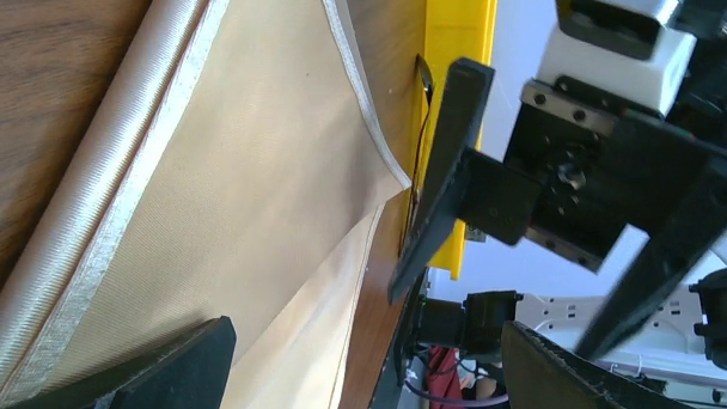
Would you say the yellow bin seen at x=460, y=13 is left or right of the gripper? Tell me briefly. The yellow bin? right.
Along the approach direction, how far must the gripper still advance to reach the yellow bin? Tell me briefly. About 408mm along the axis.
